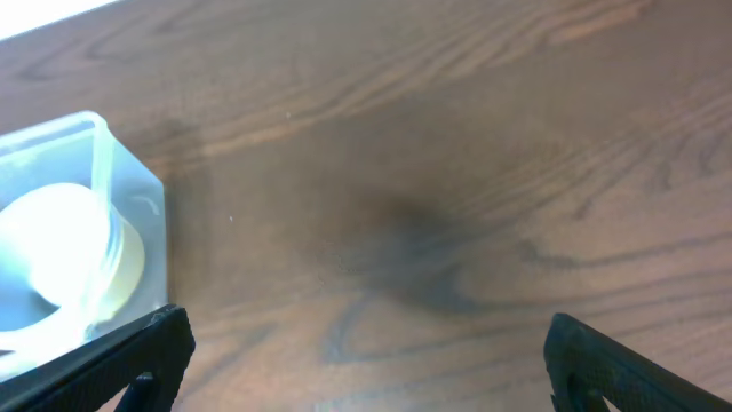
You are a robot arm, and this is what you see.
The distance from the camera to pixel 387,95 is 15.1 in.
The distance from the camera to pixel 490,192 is 12.6 in.
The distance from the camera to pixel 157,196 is 14.2 in.
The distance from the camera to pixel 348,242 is 12.6 in.
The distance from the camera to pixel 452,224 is 12.3 in.
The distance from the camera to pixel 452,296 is 11.3 in.
